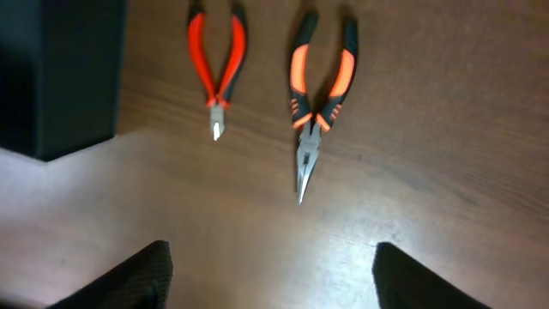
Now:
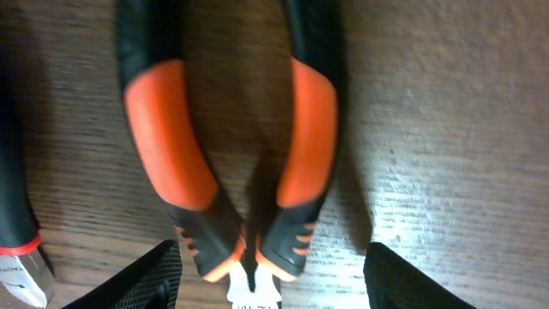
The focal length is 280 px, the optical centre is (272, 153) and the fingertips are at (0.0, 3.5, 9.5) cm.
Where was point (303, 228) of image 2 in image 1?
[336, 106]
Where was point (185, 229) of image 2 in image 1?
[297, 99]
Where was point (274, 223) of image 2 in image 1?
[325, 105]
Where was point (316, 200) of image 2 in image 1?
[343, 94]
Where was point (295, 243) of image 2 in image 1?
[332, 112]
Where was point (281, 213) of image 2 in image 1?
[329, 101]
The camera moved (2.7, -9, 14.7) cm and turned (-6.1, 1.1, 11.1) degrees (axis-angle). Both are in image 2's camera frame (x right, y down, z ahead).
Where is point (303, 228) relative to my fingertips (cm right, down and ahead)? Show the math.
Match in image 1: (336, 106)
Lens distortion: small
With the camera's turn undone = (336, 106) rotated by (6.1, -1.1, -11.1) degrees = (319, 64)
Disparity in y = 64 - 228 = -164 px
Pixels from centre = 64 - 153 = -89 px
Depth = (focal length * move down - pixels from centre * move ahead) / disparity = (280 * (-9) - (-89) * 14.7) / (-164) = (-2520 - (-1308.3)) / (-164) = -1211.7 / (-164) = 7.4 cm
Right of the camera = (x - centre x) * depth / focal length = (303 - 272) * 7.4 / 280 = 0.8 cm
Down from the camera = (y - centre y) * depth / focal length = (228 - 153) * 7.4 / 280 = 2.0 cm
From the fingertips = (right, down, depth) - fingertips = (0.8, 2.0, 7.4) - (0.0, 3.5, 9.5) = (0.8, -1.5, -2.1) cm
Between the fingers? no
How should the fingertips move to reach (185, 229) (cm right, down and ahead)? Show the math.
Match in image 1: (297, 99)
Lens distortion: small
With the camera's turn undone = (297, 99) rotated by (6.1, -1.1, -11.1) degrees = (278, 64)
Disparity in y = 64 - 229 = -165 px
Pixels from centre = 64 - 153 = -89 px
Depth = (focal length * move down - pixels from centre * move ahead) / disparity = (280 * (-9) - (-89) * 14.7) / (-165) = (-2520 - (-1308.3)) / (-165) = -1211.7 / (-165) = 7.3 cm
Right of the camera = (x - centre x) * depth / focal length = (185 - 272) * 7.3 / 280 = -2.3 cm
Down from the camera = (y - centre y) * depth / focal length = (229 - 153) * 7.3 / 280 = 2.0 cm
From the fingertips = (right, down, depth) - fingertips = (-2.3, 2.0, 7.3) - (0.0, 3.5, 9.5) = (-2.3, -1.5, -2.2) cm
Between the fingers? no
